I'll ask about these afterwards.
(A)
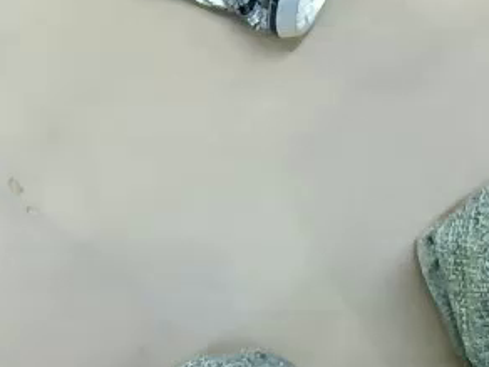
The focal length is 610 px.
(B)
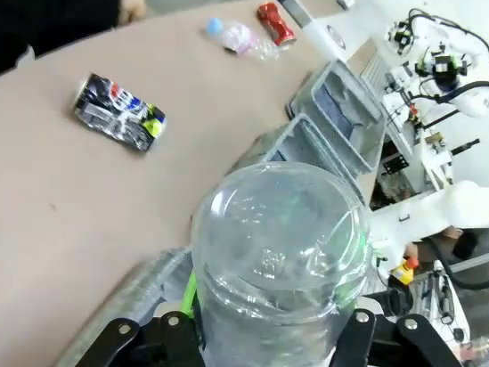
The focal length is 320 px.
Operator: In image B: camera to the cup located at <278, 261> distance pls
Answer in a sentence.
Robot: The cup located at <278, 261> appears at a camera distance of 9.7 cm.
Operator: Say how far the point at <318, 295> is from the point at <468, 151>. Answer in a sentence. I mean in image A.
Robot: The distance separating the point at <318, 295> and the point at <468, 151> is roughly 8.7 cm.
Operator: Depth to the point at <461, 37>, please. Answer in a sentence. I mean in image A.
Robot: Looking through the camera, the point at <461, 37> is about 25.5 cm away.
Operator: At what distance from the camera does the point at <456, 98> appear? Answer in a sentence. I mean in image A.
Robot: Relative to the camera, the point at <456, 98> sits at a depth of 25.0 cm.
